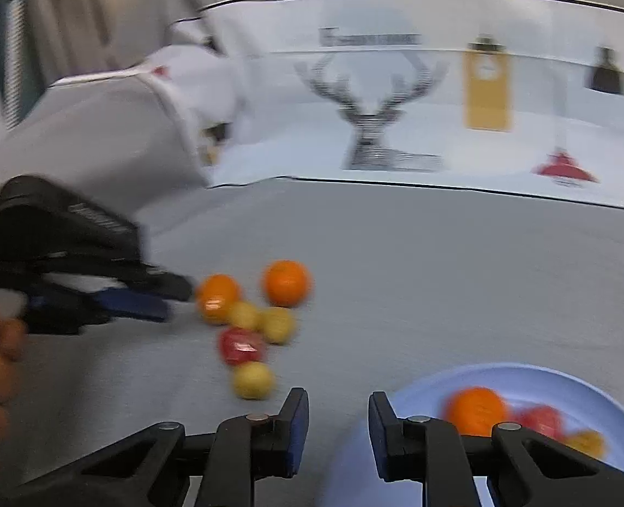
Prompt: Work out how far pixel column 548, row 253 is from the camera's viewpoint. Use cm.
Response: 33.1 centimetres

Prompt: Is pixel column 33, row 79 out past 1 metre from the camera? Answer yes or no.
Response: no

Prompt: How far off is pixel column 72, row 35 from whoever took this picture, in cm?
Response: 71.7 centimetres

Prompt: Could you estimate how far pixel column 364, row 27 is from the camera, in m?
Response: 0.495 metres

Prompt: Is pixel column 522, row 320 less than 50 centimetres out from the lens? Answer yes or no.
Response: yes

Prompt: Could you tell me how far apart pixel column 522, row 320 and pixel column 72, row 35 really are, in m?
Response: 1.005 metres

